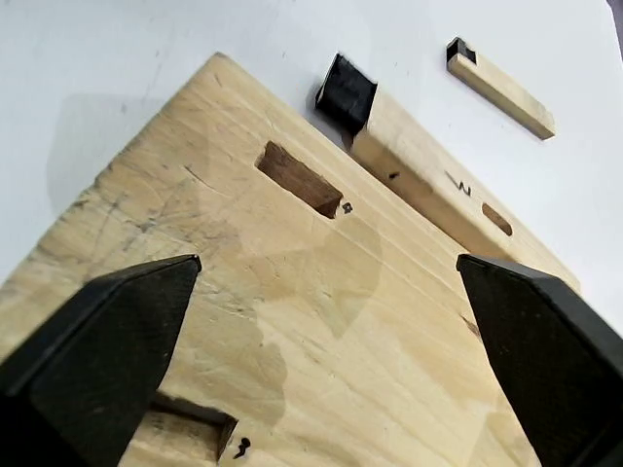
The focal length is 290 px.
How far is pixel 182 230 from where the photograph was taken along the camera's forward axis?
0.108 m

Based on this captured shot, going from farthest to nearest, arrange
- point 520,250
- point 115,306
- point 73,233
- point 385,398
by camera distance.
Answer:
point 520,250
point 385,398
point 73,233
point 115,306

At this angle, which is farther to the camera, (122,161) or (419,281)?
(419,281)

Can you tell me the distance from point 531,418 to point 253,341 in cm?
8.6

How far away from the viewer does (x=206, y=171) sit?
115 millimetres

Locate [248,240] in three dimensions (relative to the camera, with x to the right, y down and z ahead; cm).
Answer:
(-2.9, -0.3, 11.8)

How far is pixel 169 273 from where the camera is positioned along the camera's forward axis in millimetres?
83

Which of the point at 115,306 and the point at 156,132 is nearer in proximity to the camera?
the point at 115,306

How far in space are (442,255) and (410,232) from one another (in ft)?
0.076

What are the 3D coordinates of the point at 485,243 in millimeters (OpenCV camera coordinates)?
(96, -3, 175)

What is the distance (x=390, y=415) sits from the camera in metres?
0.129

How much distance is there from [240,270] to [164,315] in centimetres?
3.6

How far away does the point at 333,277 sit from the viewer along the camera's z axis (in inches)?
5.11

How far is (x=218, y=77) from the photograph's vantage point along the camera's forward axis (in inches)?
4.84

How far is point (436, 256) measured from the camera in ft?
0.511

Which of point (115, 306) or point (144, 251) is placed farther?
point (144, 251)

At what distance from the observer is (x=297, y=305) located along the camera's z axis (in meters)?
0.121

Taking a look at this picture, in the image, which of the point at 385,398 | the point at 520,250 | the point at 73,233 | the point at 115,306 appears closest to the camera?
the point at 115,306

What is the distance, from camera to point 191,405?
100 mm

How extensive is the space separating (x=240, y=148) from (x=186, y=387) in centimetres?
9.2

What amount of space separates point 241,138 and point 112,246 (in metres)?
0.063

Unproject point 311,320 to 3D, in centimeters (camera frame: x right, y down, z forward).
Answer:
(-0.4, 3.0, 12.3)

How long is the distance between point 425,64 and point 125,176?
0.718 feet
